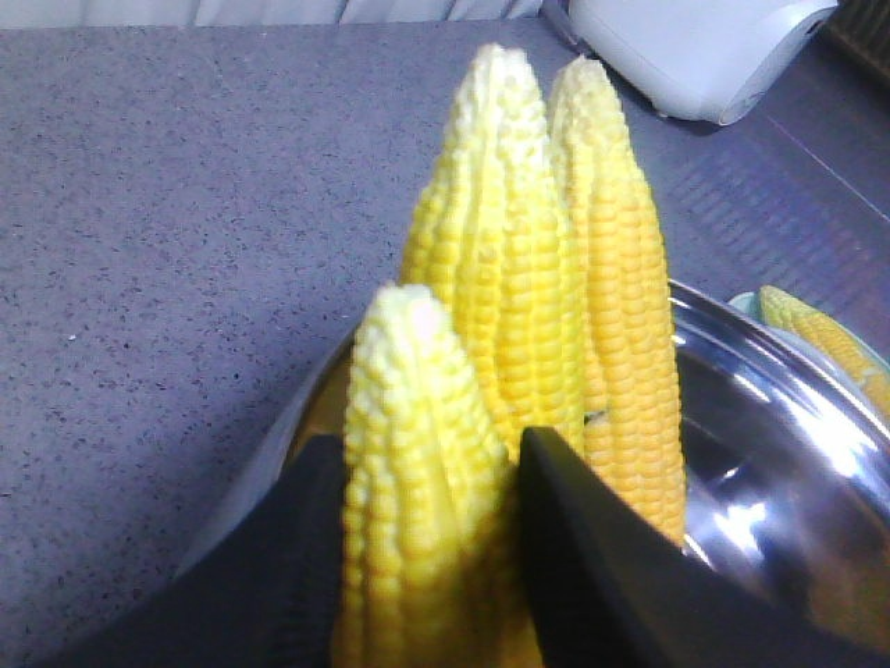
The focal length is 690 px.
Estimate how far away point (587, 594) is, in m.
0.088
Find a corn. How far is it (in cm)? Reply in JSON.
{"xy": [434, 597], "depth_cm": 10.7}
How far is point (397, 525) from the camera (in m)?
0.106
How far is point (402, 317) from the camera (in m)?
0.110
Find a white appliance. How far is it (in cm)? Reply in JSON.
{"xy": [702, 59], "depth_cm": 63.6}
